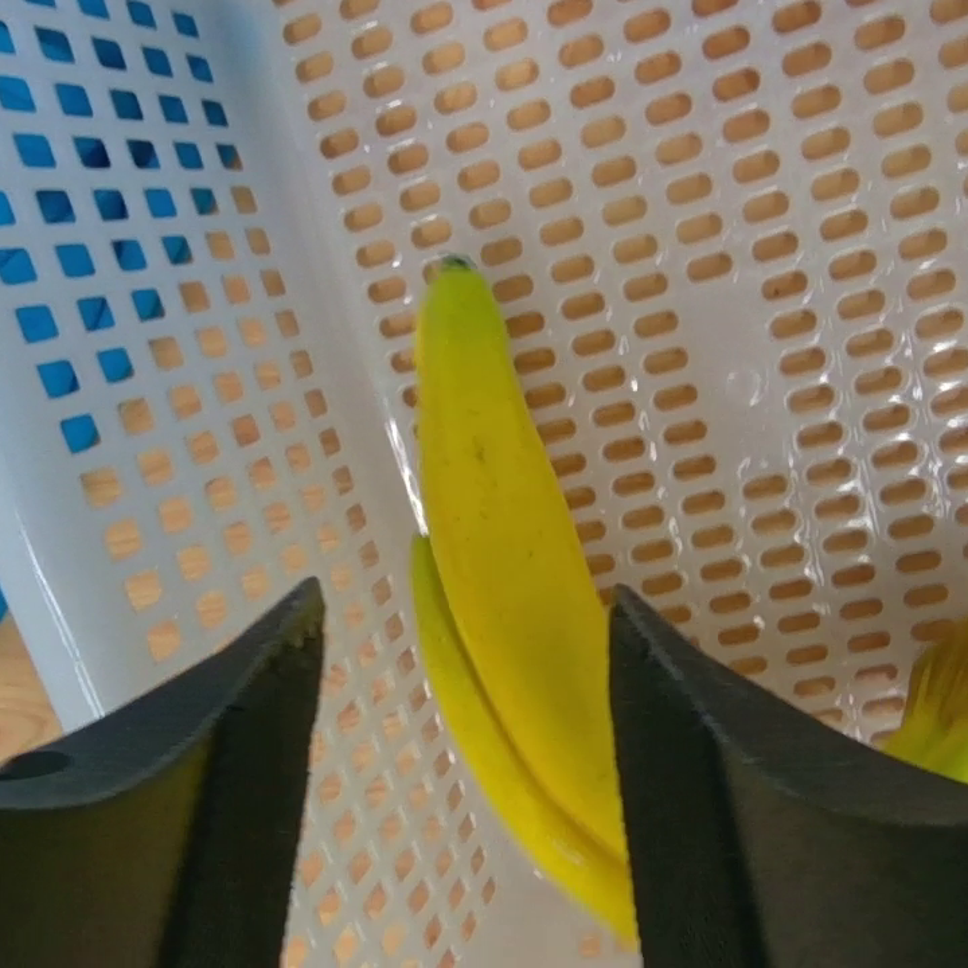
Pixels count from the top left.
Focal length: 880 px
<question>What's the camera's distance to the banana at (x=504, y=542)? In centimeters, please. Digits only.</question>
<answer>18.2</answer>
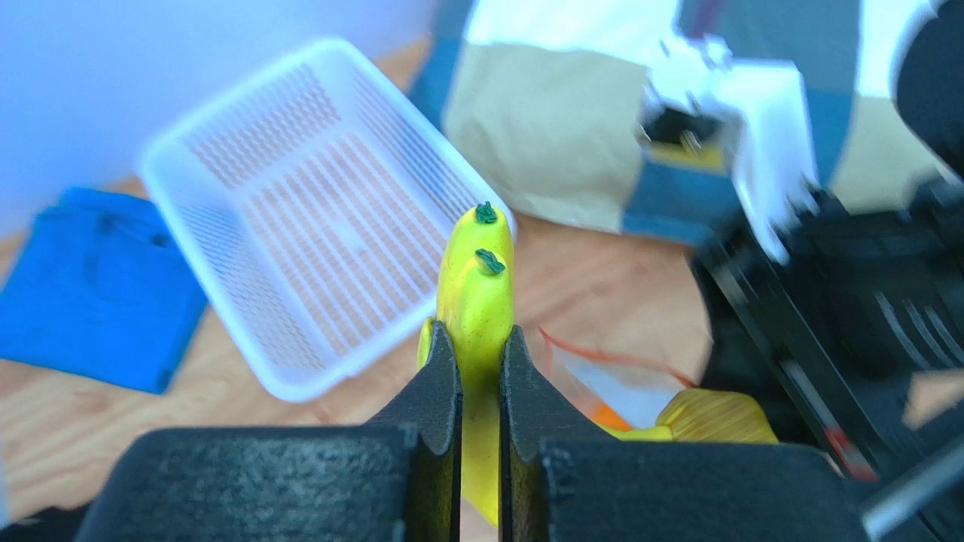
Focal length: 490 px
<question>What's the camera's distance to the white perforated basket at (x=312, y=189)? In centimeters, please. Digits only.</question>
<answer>60.0</answer>
